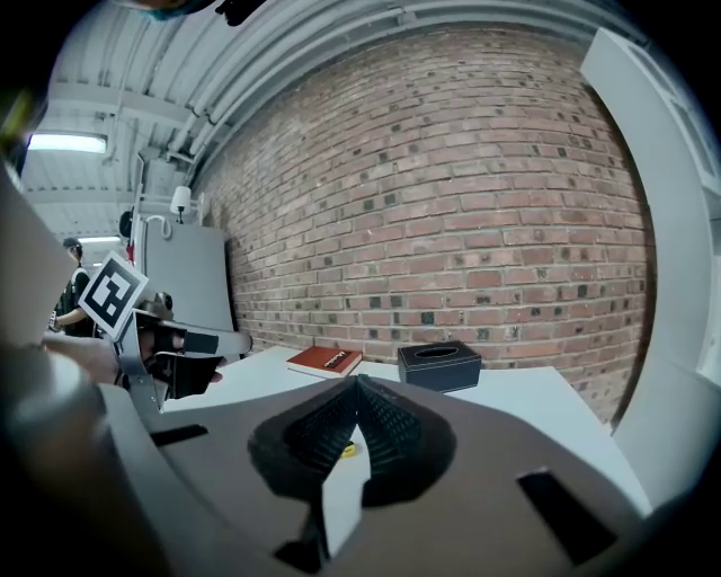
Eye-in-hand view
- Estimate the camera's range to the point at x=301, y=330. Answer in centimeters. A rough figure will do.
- It's 76 centimeters away.
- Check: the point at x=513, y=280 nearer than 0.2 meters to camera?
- no
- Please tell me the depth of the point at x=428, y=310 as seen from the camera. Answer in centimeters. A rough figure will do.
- Maybe 52 centimeters.
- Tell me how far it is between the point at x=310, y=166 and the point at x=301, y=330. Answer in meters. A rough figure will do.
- It comes to 0.76 meters.
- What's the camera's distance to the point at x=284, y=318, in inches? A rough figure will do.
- Somewhere near 31 inches.
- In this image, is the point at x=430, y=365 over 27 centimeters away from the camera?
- yes
